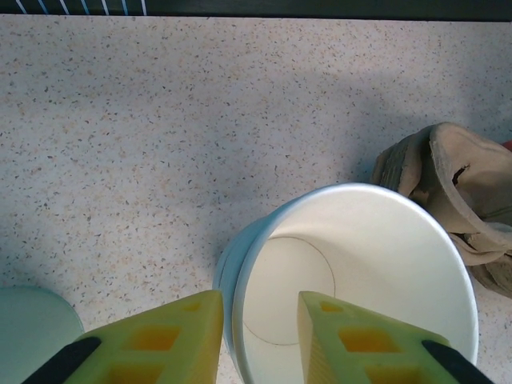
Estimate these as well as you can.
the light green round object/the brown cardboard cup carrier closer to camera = the light green round object
